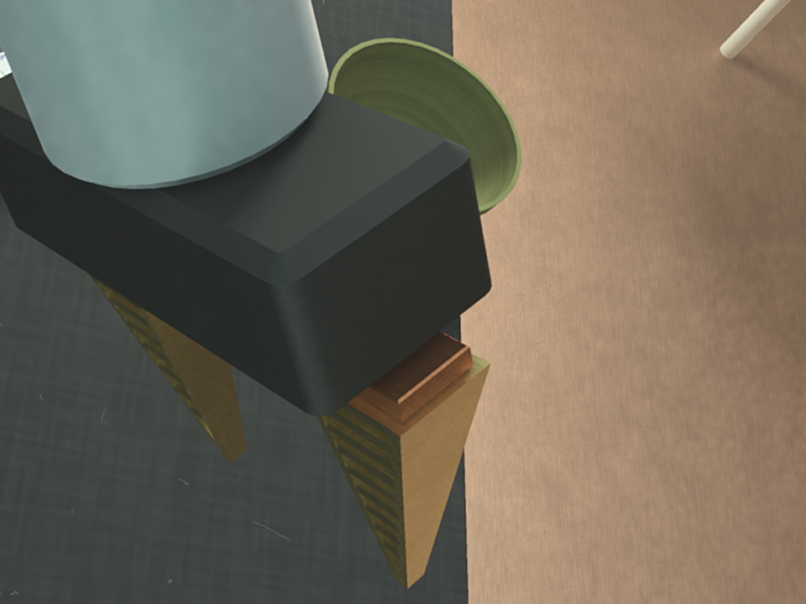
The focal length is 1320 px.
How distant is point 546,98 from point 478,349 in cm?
47.2

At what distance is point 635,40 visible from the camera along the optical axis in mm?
2053

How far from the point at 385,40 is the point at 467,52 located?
3.586ft

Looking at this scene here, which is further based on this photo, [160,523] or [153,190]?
[160,523]

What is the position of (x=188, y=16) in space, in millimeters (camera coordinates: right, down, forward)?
(-40, -53, 244)

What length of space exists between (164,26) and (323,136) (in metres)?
0.04

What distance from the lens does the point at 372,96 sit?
808 mm

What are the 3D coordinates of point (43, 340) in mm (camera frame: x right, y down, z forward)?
(-175, 19, 643)

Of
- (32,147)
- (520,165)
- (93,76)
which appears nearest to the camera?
(93,76)

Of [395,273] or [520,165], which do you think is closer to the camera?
[395,273]

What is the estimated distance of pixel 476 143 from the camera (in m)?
0.82

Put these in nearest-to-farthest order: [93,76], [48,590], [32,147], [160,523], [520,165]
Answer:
1. [93,76]
2. [32,147]
3. [48,590]
4. [160,523]
5. [520,165]

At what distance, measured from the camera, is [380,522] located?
324mm

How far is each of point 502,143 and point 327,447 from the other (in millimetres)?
232

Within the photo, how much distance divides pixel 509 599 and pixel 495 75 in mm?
773

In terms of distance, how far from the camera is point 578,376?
163.7 centimetres

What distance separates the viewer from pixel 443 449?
0.963 ft

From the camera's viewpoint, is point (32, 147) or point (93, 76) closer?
point (93, 76)

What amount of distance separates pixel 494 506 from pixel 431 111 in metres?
0.75

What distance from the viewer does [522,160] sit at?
179.4 centimetres

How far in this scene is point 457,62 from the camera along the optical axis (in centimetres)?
80.6

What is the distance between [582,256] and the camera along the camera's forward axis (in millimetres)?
1750

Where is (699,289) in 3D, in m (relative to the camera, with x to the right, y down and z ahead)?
(0.409, -0.017, 1.821)
